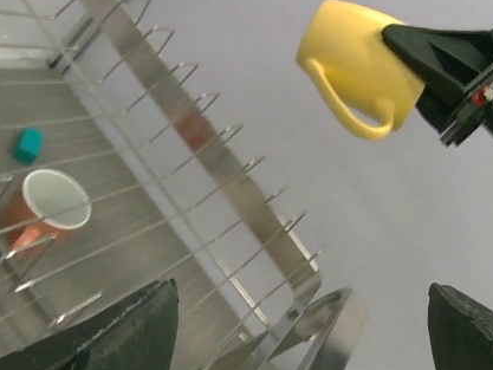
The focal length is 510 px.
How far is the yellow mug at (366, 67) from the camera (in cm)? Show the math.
True size: about 11.4 cm
Opposite edges: (322, 4), (404, 120)
Apparent size = sqrt((404 - 322)^2 + (120 - 4)^2) = 142 px
Depth = focal length * true size / apparent size = 510 * 11.4 / 142 = 40.9 cm
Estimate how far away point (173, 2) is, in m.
0.829
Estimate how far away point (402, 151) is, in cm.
78.0
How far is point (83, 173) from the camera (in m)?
0.805
